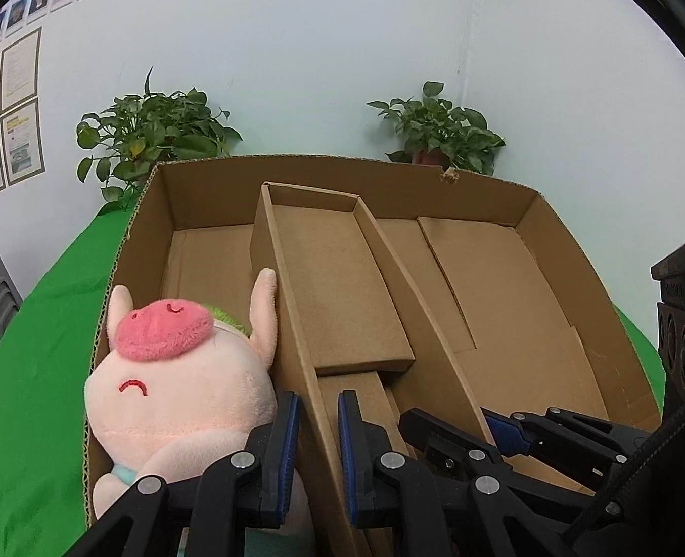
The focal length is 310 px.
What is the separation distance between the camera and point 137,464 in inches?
2.93

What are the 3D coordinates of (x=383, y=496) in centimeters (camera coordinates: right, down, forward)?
(1.1, 5.3, 6.2)

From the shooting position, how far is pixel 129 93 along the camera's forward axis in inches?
27.84

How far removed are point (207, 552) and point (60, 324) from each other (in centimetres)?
40.2

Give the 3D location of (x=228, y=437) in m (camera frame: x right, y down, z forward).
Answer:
(-0.035, 0.049, 0.083)

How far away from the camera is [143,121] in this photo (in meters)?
0.63

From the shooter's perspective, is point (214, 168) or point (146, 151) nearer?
point (214, 168)

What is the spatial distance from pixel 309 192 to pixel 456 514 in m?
0.20

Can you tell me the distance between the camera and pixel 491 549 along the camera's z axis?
40 millimetres

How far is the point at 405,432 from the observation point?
13.9 centimetres

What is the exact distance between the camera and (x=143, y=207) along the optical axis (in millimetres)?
188

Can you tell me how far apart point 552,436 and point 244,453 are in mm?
136

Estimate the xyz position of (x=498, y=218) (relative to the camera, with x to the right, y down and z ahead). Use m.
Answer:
(0.207, -0.084, 0.371)

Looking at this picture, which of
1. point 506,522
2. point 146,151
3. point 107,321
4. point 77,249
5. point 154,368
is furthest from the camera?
point 146,151

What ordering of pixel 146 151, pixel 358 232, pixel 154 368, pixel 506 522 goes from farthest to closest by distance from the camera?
pixel 146 151
pixel 358 232
pixel 154 368
pixel 506 522

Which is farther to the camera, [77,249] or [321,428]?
[77,249]

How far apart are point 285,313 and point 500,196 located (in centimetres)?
32.8

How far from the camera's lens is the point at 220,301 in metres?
0.22

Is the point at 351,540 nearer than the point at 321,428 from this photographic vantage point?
Yes

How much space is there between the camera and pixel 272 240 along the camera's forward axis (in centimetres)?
16.6

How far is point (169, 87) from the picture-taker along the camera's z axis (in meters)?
0.75

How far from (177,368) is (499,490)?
107 millimetres

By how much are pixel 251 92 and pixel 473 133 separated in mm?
719
